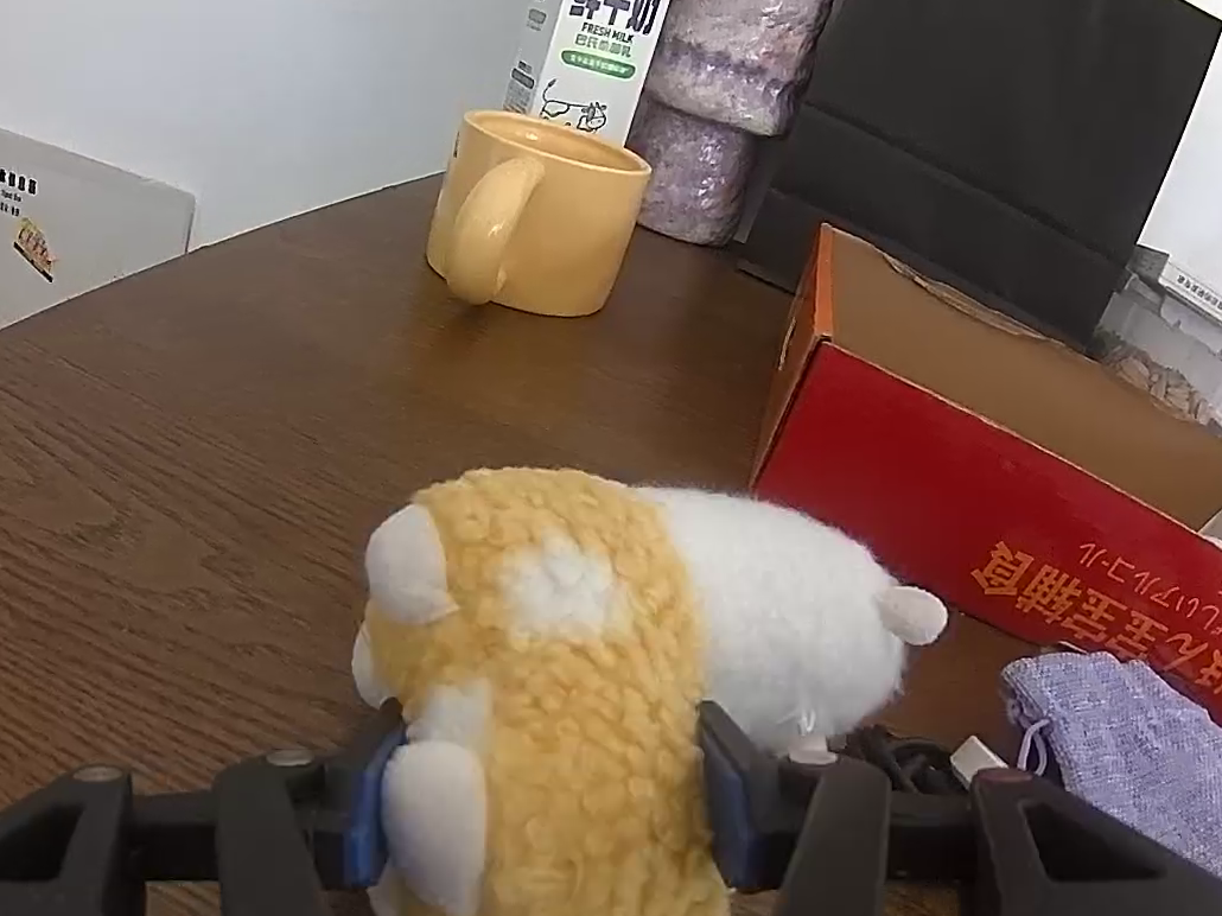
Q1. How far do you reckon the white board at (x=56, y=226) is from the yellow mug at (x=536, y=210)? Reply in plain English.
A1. Taking depth into account, the white board at (x=56, y=226) and the yellow mug at (x=536, y=210) are 0.841m apart.

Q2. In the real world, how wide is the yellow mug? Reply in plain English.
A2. The estimated width of the yellow mug is 0.090m.

